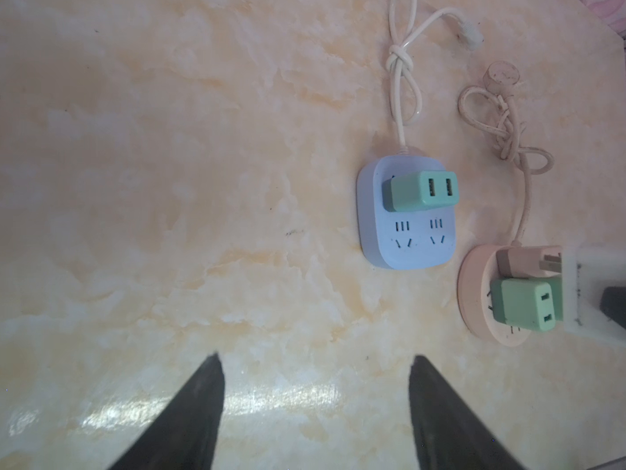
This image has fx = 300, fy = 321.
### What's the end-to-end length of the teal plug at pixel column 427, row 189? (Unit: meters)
0.058 meters

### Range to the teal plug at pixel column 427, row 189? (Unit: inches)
8.8 inches

